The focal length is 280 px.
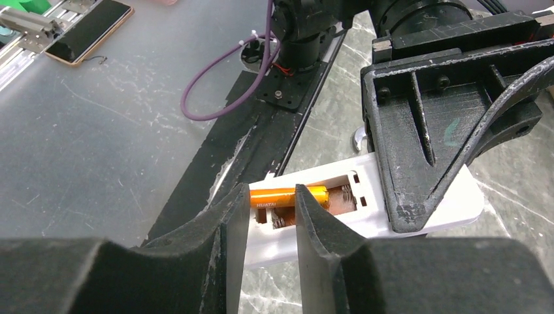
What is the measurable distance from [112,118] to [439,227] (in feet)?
1.548

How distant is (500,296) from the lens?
1.16 inches

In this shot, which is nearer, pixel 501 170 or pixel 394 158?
pixel 394 158

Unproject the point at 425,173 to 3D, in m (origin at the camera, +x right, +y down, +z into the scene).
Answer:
(0.068, 0.008, 0.134)

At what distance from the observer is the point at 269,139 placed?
0.415 metres

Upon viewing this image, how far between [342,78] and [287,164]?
17.9cm

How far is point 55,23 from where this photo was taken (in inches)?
21.13

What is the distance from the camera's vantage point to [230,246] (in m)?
0.091

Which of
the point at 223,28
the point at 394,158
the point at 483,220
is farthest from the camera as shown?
the point at 223,28

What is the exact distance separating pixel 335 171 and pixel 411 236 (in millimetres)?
49

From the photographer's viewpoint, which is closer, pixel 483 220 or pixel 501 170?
pixel 483 220

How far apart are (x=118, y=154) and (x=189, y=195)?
0.439ft

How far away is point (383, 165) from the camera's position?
0.140 metres

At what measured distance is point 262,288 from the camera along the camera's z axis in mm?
326

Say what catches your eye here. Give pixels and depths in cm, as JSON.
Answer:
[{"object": "remote", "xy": [371, 224], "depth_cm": 13.9}]

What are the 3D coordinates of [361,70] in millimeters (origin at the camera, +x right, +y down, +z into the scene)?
(45, -48, 161)

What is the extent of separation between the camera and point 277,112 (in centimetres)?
43.5

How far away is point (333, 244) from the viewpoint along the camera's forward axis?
0.241 feet
